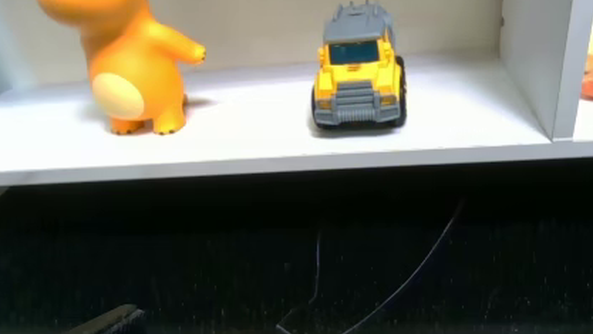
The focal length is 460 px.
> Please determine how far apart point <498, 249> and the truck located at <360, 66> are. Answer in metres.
0.169 meters
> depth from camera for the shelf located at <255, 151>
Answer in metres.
0.326 meters
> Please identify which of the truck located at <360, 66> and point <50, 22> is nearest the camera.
the truck located at <360, 66>
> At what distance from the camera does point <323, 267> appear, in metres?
0.342 meters
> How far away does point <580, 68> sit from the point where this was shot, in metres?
0.250 meters
